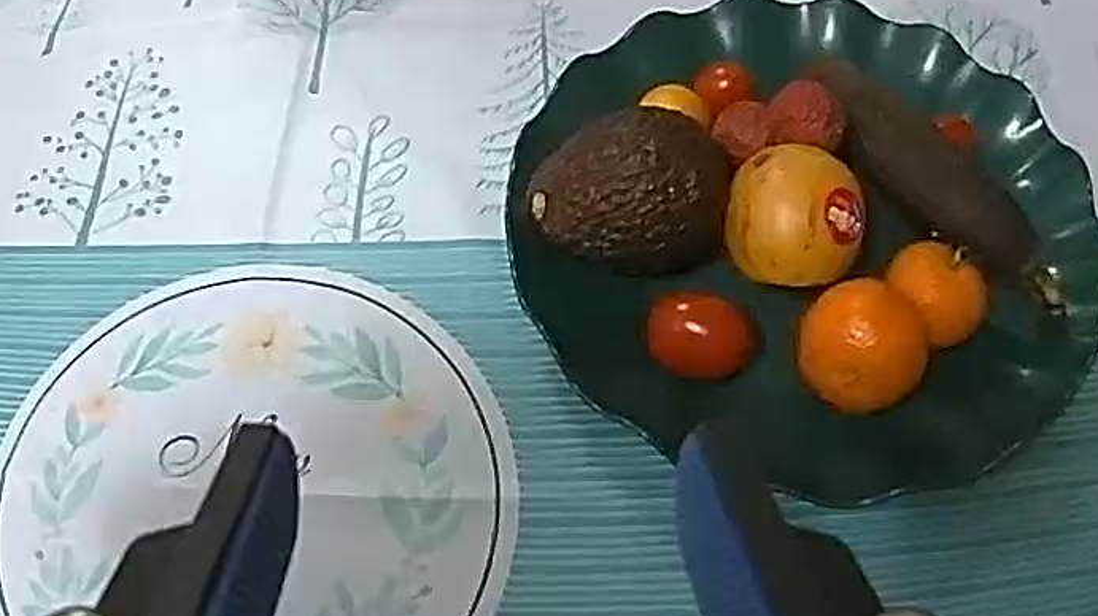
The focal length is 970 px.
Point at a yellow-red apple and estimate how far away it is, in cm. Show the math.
Location: (793, 211)
Opposite edges: (791, 290), (801, 144)
Size in pixels = √((801 − 791)² + (290 − 144)²) = 146 px
Real size ≈ 5.0 cm
Depth = focal length × real size ÷ size in pixels = 970 × 5.0 ÷ 146 = 33.2 cm
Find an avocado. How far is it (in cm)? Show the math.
Location: (630, 189)
Opposite edges: (543, 238), (729, 152)
Size in pixels = √((729 − 543)² + (238 − 152)²) = 205 px
Real size ≈ 7.2 cm
Depth = focal length × real size ÷ size in pixels = 970 × 7.2 ÷ 205 = 34.1 cm
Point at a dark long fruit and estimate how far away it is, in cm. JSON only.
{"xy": [935, 167], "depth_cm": 32.2}
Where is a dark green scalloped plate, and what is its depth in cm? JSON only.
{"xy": [989, 451], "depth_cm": 28.0}
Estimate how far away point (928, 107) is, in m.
0.39
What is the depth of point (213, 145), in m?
0.43
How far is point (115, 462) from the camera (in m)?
0.33
